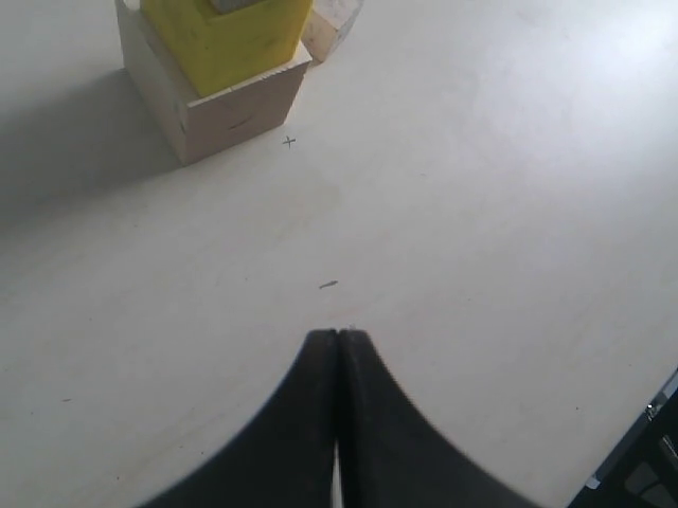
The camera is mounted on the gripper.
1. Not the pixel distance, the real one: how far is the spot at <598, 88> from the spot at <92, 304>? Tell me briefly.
About 44.8 cm, straight-line.
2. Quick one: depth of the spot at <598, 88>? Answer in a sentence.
I'd estimate 47.5 cm.
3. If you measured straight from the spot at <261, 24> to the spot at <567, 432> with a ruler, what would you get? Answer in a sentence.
It's about 33.4 cm.
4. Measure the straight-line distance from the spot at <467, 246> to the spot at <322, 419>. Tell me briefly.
Straight line: 32.6 cm.
